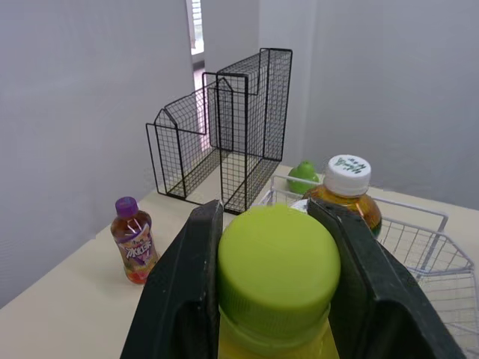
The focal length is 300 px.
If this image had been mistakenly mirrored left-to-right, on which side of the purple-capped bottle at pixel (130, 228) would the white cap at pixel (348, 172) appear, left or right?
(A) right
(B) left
B
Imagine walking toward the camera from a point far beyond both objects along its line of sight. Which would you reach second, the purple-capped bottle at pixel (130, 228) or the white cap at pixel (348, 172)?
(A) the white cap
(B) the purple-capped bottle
A
